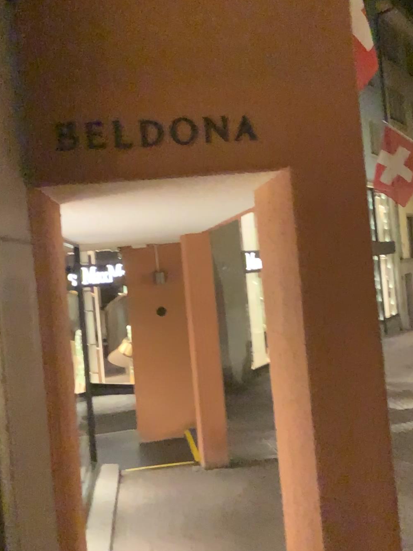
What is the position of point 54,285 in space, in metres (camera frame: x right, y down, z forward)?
(-0.58, 0.04, 2.57)

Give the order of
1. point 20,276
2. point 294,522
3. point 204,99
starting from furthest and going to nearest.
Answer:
point 294,522 > point 204,99 > point 20,276

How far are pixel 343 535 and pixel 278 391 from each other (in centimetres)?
69

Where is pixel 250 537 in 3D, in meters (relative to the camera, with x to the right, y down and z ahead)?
(0.32, 1.86, 4.78)

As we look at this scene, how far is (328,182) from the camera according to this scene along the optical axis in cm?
240

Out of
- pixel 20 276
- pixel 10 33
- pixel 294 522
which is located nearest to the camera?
pixel 20 276

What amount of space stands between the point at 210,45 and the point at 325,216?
0.75 metres

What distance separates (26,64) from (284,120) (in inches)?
36.3

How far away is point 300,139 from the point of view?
7.85 feet

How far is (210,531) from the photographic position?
4937 millimetres

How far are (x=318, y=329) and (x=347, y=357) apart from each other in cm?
14

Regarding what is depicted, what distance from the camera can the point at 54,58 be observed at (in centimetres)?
229

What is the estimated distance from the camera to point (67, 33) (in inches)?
90.4

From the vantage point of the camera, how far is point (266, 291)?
9.27 feet

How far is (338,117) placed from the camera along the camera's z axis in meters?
2.40

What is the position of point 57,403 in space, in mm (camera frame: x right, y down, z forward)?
(-522, 451, 2376)

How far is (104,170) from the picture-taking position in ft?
7.68

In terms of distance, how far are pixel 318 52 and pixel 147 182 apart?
31.3 inches

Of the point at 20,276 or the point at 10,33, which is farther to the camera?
the point at 10,33

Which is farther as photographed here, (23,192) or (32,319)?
(23,192)

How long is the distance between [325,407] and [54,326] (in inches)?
41.1

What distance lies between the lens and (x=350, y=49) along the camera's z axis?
2415 millimetres

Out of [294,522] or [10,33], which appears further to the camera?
[294,522]
